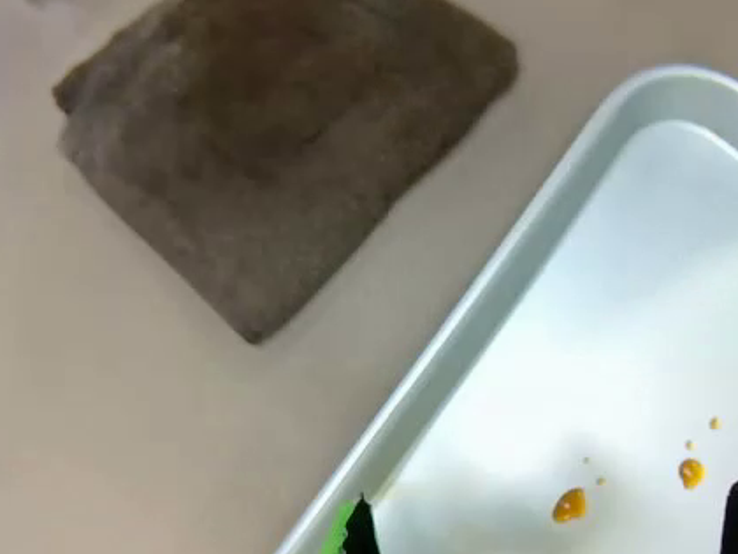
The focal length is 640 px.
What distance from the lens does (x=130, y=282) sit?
0.27 m

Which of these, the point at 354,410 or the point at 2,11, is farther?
the point at 2,11

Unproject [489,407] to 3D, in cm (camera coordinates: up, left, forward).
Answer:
(-4.9, -4.6, 23.8)

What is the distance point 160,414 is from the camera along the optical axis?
9.86 inches

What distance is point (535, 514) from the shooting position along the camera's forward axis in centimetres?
22.7

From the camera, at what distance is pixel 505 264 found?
0.743 ft

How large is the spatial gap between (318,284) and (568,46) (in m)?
0.15

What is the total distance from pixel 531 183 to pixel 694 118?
83mm

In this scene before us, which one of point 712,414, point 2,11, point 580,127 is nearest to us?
point 712,414

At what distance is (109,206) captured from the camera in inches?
10.65

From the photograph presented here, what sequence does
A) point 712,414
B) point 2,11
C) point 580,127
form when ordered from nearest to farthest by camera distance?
point 712,414
point 580,127
point 2,11

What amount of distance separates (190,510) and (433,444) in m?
0.10

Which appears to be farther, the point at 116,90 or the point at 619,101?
the point at 116,90

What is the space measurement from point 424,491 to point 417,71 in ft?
0.56

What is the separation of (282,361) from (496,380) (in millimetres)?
84

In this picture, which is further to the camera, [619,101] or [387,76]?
[387,76]

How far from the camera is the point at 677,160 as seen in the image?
0.827ft

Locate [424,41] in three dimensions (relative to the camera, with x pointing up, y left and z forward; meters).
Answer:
(0.103, -0.023, 0.266)

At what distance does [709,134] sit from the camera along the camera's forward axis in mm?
253

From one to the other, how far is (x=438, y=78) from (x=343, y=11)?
55 mm

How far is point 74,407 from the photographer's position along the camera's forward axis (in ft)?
0.84

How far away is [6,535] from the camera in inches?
9.68

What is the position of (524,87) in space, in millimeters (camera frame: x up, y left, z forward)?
(84, -66, 266)
